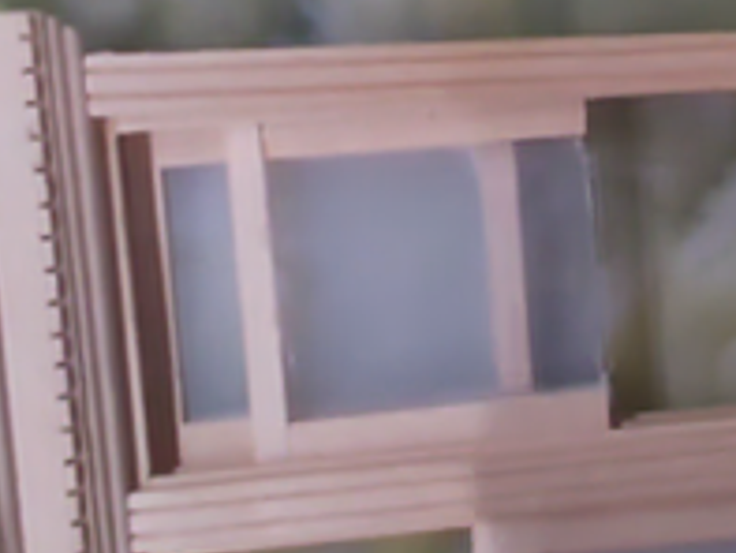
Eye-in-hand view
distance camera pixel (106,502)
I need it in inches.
about 9.9 in
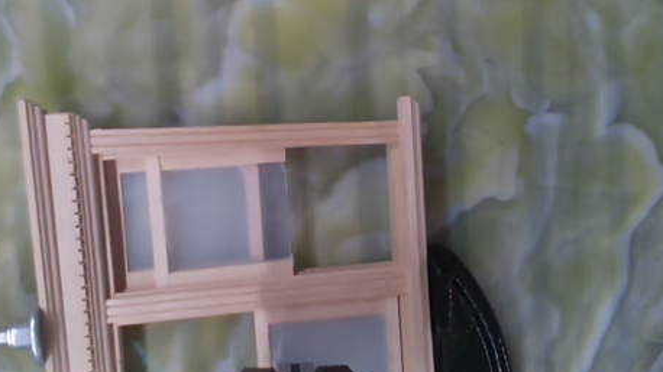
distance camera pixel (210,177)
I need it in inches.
about 10.1 in
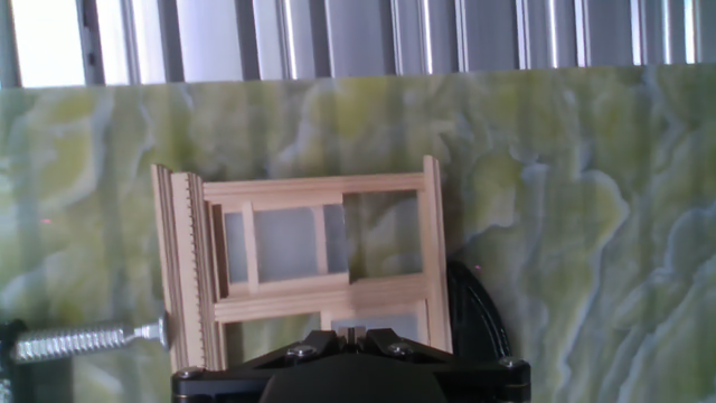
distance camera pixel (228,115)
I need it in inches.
about 10.9 in
